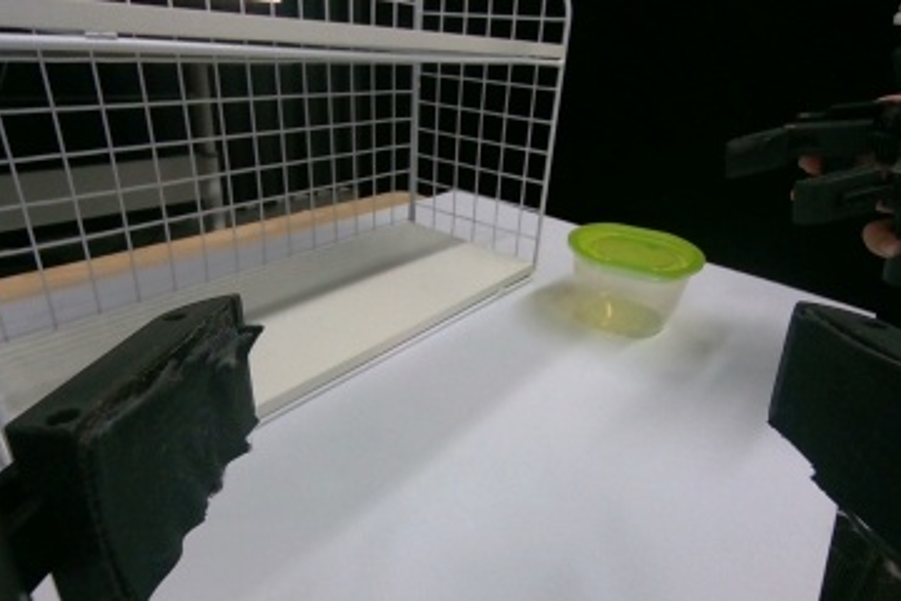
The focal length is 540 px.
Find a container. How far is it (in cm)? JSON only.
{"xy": [621, 264], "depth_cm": 37.6}
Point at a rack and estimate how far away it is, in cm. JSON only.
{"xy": [271, 156], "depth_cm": 53.7}
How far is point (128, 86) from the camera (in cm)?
42.6
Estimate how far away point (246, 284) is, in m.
0.41
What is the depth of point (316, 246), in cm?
51.1
